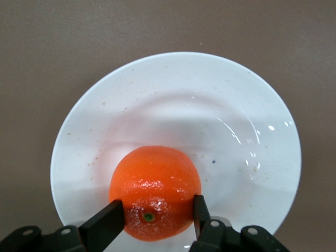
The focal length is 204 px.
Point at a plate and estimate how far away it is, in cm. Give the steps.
Location: (262, 105)
Edges: (57, 135), (300, 145)
Size in the image = sqrt((300 - 57)**2 + (145 - 135)**2) = 243 px
True size ~ 21.3 cm
Depth = focal length * true size / size in the image = 204 * 21.3 / 243 = 17.9 cm
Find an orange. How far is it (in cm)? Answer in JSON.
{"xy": [154, 192], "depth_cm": 13.9}
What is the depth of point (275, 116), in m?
0.178
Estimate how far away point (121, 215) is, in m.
0.147
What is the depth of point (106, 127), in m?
0.183
